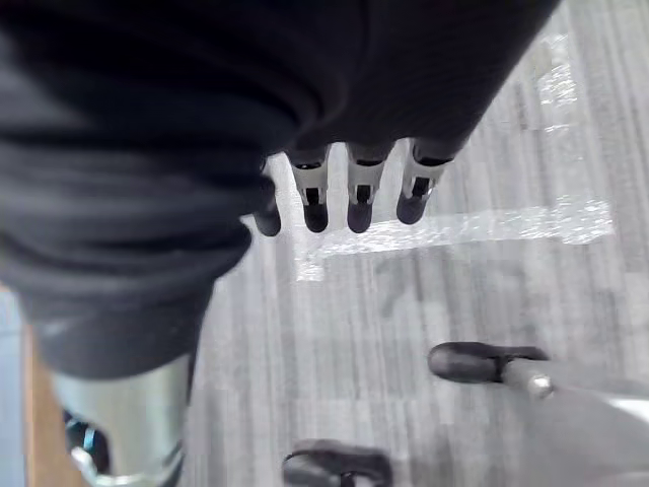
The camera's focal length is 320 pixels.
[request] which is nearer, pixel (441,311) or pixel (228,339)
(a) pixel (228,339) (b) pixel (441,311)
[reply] (b)
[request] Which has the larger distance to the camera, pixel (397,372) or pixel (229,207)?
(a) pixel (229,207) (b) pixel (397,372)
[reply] (b)
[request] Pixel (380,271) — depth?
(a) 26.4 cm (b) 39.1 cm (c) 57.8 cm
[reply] (c)
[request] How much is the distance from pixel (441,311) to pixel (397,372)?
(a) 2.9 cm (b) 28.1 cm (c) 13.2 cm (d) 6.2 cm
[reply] (c)
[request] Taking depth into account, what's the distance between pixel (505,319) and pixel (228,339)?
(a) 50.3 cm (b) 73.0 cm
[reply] (a)
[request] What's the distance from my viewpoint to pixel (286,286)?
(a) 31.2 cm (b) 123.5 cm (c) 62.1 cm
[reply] (c)
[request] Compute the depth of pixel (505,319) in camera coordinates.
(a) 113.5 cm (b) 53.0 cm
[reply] (b)
